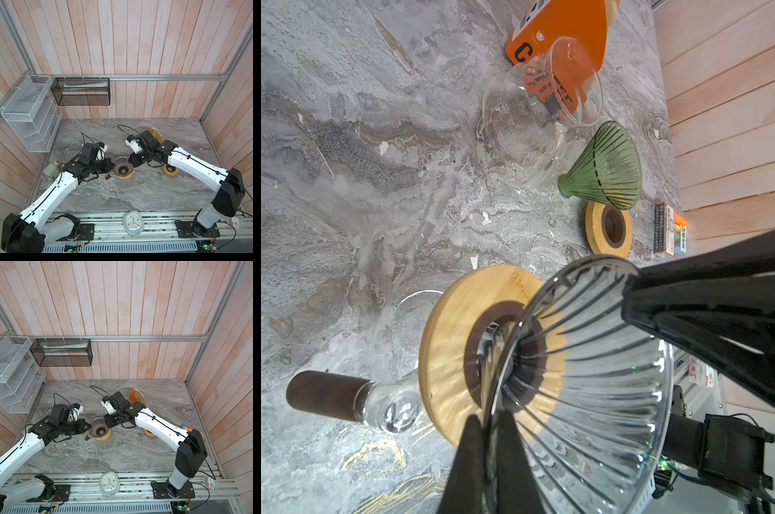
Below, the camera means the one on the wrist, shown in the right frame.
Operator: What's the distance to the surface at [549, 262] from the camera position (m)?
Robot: 0.374
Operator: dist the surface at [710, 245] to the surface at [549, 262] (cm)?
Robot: 50.7
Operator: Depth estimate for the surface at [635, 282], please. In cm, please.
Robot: 13.9
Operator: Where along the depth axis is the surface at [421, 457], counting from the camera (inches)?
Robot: 9.6
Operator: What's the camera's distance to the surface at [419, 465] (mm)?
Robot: 242
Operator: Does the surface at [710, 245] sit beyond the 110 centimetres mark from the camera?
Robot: No
